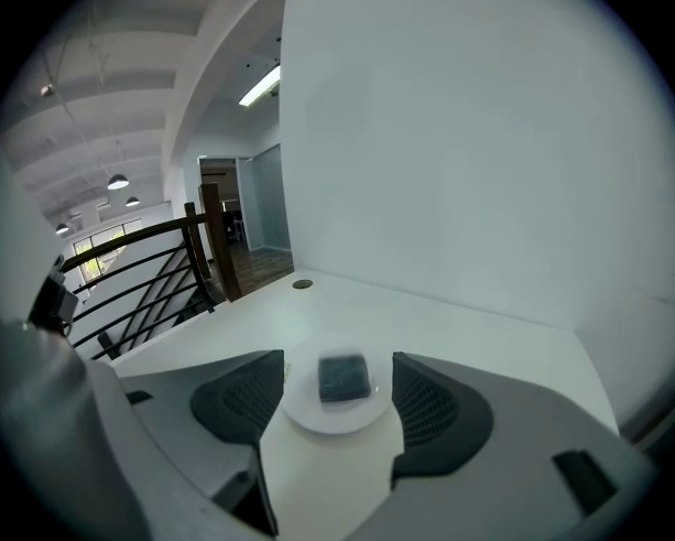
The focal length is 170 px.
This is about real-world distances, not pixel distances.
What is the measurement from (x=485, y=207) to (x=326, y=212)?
508 millimetres

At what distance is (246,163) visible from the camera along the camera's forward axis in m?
3.452

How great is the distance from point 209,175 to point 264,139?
1695 mm

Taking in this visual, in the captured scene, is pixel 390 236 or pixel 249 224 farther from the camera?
pixel 249 224

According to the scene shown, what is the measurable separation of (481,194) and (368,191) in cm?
32.3

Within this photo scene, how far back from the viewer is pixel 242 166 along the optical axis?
11.252 feet

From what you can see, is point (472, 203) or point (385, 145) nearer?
point (472, 203)

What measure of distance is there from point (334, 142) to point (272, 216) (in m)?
3.929

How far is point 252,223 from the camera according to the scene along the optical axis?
419.1 cm

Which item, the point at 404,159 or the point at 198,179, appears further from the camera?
the point at 198,179

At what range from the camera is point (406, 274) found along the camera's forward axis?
52.6cm

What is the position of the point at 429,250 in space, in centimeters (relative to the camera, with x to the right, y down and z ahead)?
(27.7, -6.0, 45.6)

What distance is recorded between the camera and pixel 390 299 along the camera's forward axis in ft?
1.713

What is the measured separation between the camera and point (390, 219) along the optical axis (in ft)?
1.604

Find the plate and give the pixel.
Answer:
(337,418)

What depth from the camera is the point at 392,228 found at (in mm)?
496

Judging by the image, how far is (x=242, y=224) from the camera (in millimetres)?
4143

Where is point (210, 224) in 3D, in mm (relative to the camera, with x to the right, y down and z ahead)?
(-1107, -409, 1219)
